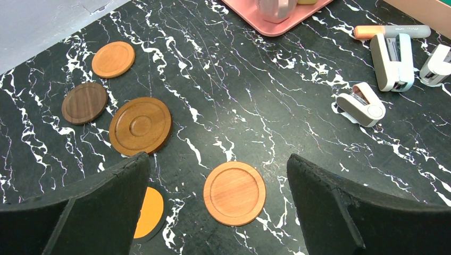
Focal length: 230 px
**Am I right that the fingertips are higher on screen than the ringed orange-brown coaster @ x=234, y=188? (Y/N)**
Y

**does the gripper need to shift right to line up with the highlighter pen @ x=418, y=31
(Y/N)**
Y

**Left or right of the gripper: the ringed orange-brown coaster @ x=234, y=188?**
Right

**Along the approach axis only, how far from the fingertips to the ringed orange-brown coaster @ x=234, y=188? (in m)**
Approximately 0.065 metres

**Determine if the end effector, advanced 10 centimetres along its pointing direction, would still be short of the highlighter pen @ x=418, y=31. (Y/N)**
Y

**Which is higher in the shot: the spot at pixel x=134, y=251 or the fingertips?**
The fingertips

